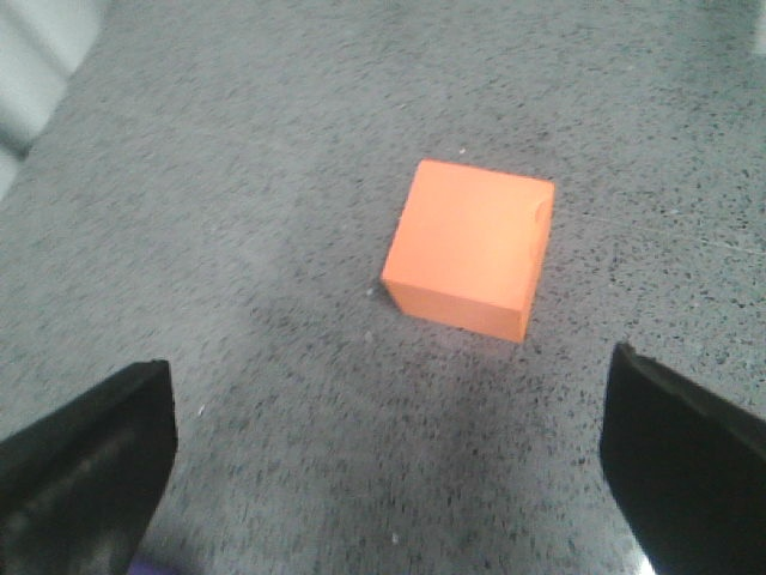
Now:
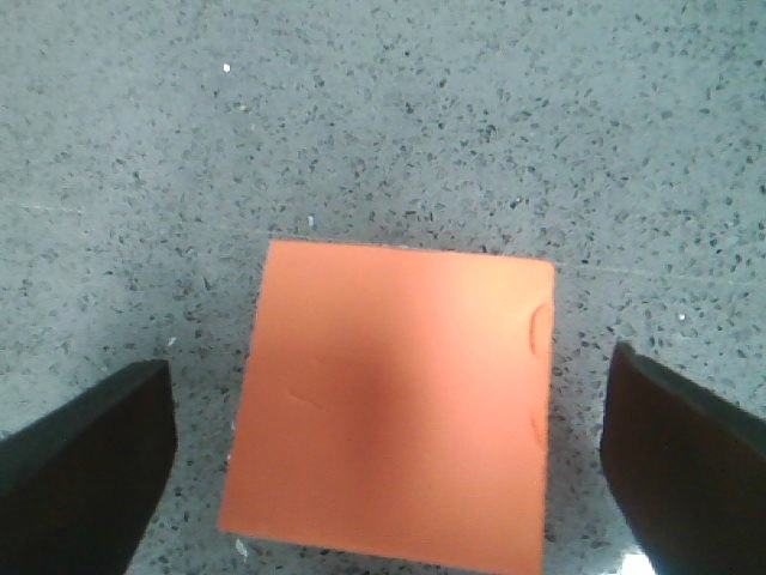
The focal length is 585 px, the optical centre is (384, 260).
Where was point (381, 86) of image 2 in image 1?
[484, 103]
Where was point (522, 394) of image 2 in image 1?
[527, 236]
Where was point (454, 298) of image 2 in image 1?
[504, 194]
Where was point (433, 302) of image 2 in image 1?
[494, 194]
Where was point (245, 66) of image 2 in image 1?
[406, 83]
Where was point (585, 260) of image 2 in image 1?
[586, 212]
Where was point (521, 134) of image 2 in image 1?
[562, 140]
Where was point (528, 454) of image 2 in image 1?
[525, 260]
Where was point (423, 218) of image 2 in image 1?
hidden
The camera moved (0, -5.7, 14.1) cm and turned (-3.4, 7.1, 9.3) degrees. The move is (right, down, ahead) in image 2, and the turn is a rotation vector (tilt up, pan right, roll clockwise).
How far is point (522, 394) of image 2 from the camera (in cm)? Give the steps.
In image 1: (527, 236)
Lens distortion: small
With the camera's turn undone = (527, 236) rotated by (3.4, -7.1, -9.3) degrees = (444, 185)
Parallax in y = 185 − 394 = -209 px
Pixels from centre = 185 − 260 = -75 px
Depth = (focal length × move down − pixels from centre × move ahead) ÷ parallax = (585 × (-5.7) − (-75) × 14.1) ÷ (-209) = (-3334.5 − (-1057.5)) ÷ (-209) = -2277 ÷ (-209) = 10.9 cm
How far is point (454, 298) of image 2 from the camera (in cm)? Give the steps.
In image 1: (504, 194)
Lens distortion: small
With the camera's turn undone = (504, 194) rotated by (3.4, -7.1, -9.3) degrees = (416, 147)
Parallax in y = 147 − 298 = -151 px
Pixels from centre = 147 − 260 = -113 px
Depth = (focal length × move down − pixels from centre × move ahead) ÷ parallax = (585 × (-5.7) − (-113) × 14.1) ÷ (-151) = (-3334.5 − (-1593.3)) ÷ (-151) = -1741.2 ÷ (-151) = 11.5 cm
